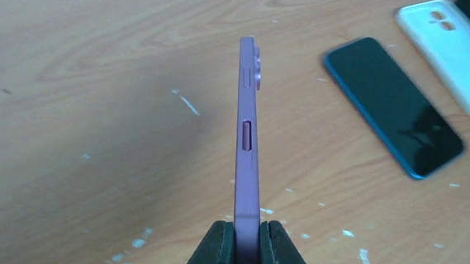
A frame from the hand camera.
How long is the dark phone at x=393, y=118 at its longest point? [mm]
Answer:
146 mm
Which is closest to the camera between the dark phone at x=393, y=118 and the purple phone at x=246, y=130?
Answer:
the purple phone
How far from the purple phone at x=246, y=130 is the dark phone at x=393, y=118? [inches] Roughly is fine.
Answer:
9 in
